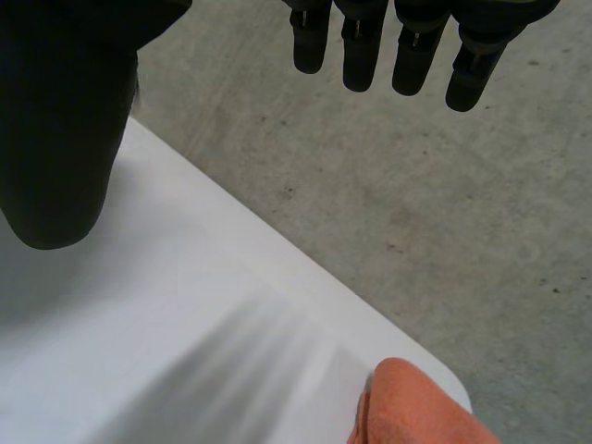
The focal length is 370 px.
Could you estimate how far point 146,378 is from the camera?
28.2cm

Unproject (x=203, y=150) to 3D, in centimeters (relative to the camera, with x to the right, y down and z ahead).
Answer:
(-17.0, -13.0, 69.1)

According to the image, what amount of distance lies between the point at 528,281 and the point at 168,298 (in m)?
0.524

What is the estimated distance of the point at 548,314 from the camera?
0.556 m

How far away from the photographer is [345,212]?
62.8cm

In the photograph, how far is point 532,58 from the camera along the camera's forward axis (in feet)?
1.659

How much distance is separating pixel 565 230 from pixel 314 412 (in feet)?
1.487

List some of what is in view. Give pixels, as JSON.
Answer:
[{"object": "orange cloth", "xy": [416, 407]}]

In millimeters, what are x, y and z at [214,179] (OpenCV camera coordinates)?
(-149, -74, 694)

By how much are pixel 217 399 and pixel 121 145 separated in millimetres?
448

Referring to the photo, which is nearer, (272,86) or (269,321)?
(269,321)

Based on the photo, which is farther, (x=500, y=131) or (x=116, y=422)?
(x=500, y=131)

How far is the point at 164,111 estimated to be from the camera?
2.300 ft

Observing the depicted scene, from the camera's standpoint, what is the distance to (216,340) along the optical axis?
35.4 centimetres

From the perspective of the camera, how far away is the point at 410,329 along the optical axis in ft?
2.060

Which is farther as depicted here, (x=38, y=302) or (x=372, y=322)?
(x=372, y=322)

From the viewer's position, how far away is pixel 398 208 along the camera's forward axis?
0.599 metres

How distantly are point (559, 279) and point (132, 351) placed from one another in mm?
587
